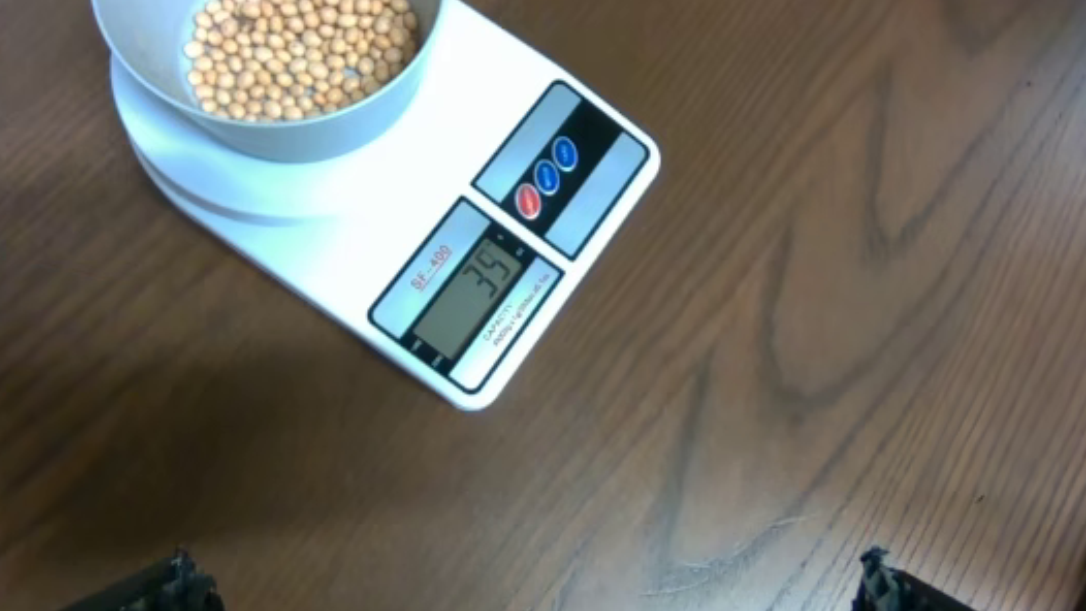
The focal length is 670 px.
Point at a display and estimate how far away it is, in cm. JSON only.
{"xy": [490, 271], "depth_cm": 28.3}
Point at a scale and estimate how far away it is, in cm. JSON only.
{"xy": [436, 234], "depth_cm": 28.0}
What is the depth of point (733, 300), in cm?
31.3
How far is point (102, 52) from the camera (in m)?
0.304
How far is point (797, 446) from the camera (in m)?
0.301
